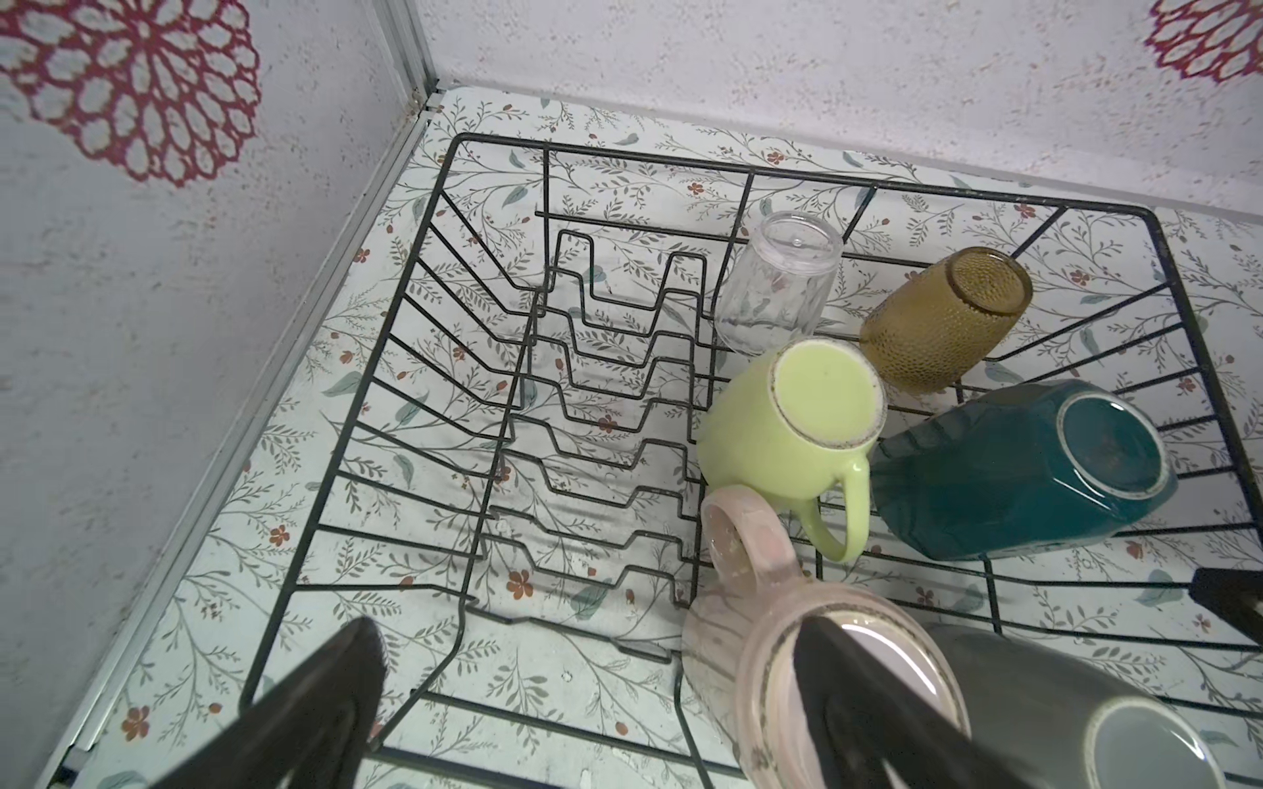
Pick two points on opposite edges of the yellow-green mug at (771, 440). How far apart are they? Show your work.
Actual size ≈ 8.7 cm
Endpoints: (700, 430), (867, 455)
Size in pixels = sqrt((867 - 700)^2 + (455 - 430)^2) = 169 px
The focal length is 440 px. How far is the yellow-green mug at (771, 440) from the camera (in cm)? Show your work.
Distance from the camera = focal length * actual size / size in pixels = 440 * 8.7 / 169 = 22.7 cm
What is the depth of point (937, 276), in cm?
28.7
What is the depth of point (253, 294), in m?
0.40
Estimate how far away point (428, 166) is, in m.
0.46
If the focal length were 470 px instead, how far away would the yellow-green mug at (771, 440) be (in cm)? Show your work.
Distance from the camera = focal length * actual size / size in pixels = 470 * 8.7 / 169 = 24.2 cm
